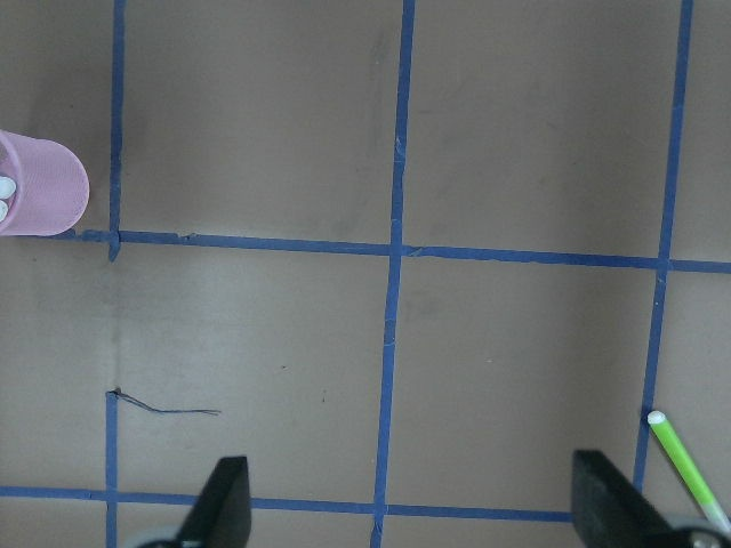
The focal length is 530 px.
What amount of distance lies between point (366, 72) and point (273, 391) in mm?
292

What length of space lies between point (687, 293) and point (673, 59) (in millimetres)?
205

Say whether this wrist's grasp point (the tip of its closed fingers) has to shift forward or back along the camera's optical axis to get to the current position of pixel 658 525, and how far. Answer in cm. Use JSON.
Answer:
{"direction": "back", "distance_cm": 5.0}

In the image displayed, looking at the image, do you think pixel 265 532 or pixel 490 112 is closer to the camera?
pixel 490 112

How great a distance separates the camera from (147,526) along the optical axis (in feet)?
1.611

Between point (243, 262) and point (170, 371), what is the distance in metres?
0.120

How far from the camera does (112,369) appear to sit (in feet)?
1.564

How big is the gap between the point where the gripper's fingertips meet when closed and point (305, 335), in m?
0.323

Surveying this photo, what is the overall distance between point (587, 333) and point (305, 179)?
287mm

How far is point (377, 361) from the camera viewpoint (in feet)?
1.571

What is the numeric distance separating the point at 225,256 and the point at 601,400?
36.3 centimetres

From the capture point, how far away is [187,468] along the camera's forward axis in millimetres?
487

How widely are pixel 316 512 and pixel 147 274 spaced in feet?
0.871

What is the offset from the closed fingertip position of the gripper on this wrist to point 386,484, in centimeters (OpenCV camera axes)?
(0.6, 13.7, 33.0)

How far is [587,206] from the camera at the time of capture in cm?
46.8

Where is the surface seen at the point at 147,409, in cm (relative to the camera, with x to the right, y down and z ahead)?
(-19.9, 12.3, 48.1)

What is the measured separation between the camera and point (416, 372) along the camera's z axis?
480 millimetres

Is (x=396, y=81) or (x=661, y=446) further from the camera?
(x=661, y=446)

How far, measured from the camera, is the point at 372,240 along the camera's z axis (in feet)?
1.536

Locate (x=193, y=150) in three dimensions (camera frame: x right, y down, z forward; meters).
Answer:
(-0.150, -0.107, 0.459)

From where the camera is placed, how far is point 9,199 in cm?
36.8

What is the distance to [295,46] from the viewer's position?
0.451 metres

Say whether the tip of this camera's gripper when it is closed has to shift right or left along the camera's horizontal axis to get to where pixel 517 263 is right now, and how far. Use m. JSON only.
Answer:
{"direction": "right", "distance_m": 0.121}

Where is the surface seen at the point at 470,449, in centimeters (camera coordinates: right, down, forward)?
(9.4, 16.1, 48.8)
